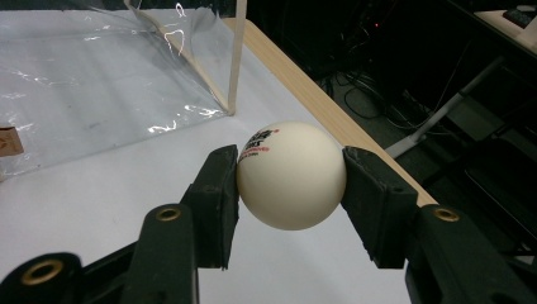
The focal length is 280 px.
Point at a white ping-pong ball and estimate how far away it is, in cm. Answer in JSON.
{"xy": [291, 172], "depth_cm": 8.5}
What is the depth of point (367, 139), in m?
0.463
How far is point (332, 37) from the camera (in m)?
1.536
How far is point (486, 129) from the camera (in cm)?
128.8
